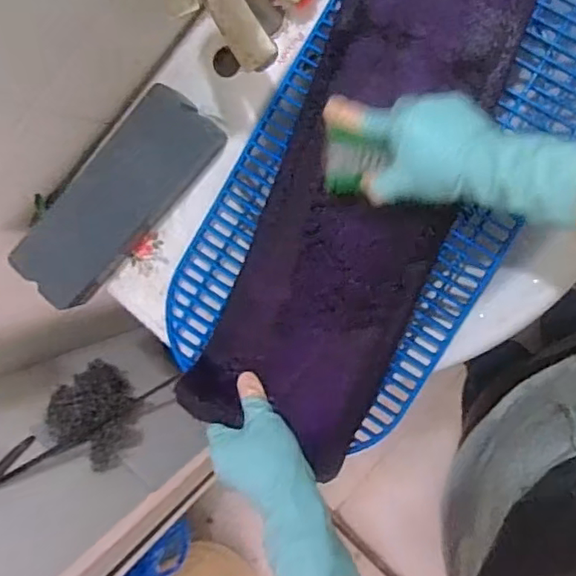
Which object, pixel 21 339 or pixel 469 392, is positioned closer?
pixel 21 339

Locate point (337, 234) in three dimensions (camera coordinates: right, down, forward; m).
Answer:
(0.049, -0.053, 0.523)

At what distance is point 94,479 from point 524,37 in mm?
742

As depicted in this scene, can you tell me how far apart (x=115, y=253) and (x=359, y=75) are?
0.31 m

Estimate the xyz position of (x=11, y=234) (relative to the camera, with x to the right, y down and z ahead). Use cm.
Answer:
(-26.5, -6.1, 62.5)

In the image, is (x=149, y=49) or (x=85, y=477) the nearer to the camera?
(x=149, y=49)

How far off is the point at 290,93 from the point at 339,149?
100 mm

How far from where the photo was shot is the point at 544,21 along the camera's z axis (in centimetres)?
45.4

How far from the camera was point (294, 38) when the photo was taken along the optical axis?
1.761 ft

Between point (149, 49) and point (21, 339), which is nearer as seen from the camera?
point (149, 49)

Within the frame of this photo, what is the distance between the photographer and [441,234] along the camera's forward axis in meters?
0.50

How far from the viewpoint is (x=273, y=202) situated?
1.774ft

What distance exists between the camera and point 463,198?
417 mm

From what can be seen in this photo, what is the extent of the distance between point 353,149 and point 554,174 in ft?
0.56

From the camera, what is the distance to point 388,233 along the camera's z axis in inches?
19.96

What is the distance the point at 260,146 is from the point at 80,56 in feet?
0.58

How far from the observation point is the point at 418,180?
431 mm

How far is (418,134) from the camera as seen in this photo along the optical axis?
1.386 ft

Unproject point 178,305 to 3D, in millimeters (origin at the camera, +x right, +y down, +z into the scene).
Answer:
(-101, 11, 608)

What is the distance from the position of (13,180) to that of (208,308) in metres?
0.22

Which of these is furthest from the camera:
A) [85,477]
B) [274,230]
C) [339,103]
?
[85,477]

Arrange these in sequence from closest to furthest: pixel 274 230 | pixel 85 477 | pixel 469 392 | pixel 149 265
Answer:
pixel 274 230 < pixel 149 265 < pixel 85 477 < pixel 469 392

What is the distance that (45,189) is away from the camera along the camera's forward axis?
61.4 cm
